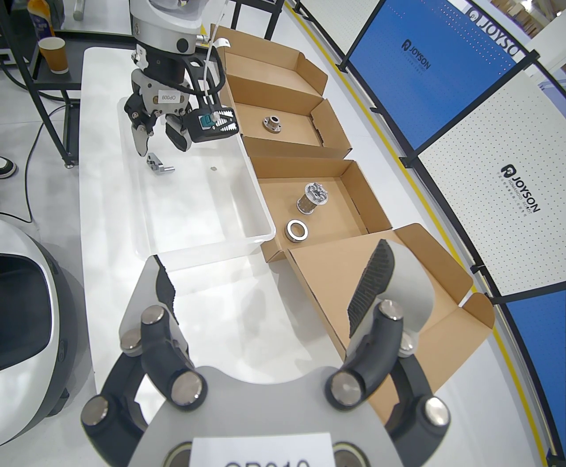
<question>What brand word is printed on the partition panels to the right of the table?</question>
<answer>Joyson</answer>
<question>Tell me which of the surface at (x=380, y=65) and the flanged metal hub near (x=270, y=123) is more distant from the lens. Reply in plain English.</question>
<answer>The surface at (x=380, y=65) is the more distant one.</answer>
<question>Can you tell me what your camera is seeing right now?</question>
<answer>I see my open gripper over a white table, with another robot gripper reaching into a white plastic bin beside open cardboard boxes that hold metal parts.</answer>
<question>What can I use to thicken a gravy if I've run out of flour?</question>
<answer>Cornstarch mixed with cold water</answer>
